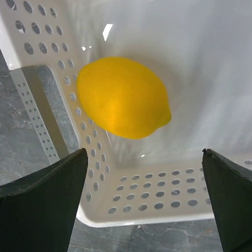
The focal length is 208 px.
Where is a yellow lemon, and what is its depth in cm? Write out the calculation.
Pixel: (121, 98)
Endpoints: (107, 57), (140, 138)
Apparent size = √((140 - 107)² + (138 - 57)²) = 87 px
Actual size ≈ 7.4 cm
Distance from the camera = focal length × actual size / apparent size = 208 × 7.4 / 87 = 17.7 cm
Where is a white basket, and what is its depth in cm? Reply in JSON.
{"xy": [152, 208], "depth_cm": 18.3}
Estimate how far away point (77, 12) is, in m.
0.199
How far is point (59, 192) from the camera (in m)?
0.102
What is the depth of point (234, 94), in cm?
20.5
